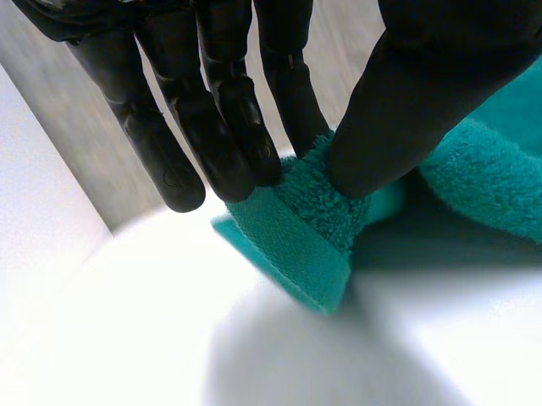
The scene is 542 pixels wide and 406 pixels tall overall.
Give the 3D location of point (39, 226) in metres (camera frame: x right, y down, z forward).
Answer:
(-0.324, 0.029, 0.460)

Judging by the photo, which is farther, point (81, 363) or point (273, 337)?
point (81, 363)

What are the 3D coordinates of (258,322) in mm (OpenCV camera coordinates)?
(-8, 73, 206)

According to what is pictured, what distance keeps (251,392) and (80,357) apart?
0.572ft

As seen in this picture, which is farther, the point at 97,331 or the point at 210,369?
the point at 97,331

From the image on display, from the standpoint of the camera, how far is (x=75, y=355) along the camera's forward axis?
0.867ft

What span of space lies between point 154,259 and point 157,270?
46 millimetres

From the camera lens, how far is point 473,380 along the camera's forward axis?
0.404 feet

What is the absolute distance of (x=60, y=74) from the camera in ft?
1.915

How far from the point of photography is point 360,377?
0.143 metres

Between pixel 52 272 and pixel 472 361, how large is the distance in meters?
0.482

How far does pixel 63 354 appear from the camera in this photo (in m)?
0.275

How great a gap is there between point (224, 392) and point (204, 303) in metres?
0.095

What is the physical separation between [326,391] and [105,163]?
62.5cm

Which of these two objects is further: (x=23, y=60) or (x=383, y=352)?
(x=23, y=60)

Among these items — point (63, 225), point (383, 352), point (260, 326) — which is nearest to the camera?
point (383, 352)

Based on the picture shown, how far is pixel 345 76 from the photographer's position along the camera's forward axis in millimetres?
657

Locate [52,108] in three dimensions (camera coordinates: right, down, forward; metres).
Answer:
(-0.399, -0.177, 0.598)

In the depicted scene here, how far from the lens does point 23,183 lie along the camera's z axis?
1.543 feet

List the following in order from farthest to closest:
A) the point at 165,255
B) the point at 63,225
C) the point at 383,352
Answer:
the point at 63,225
the point at 165,255
the point at 383,352

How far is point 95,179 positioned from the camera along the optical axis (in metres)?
0.644

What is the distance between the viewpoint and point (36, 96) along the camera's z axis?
1.931 feet

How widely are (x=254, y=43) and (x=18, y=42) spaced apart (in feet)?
1.323
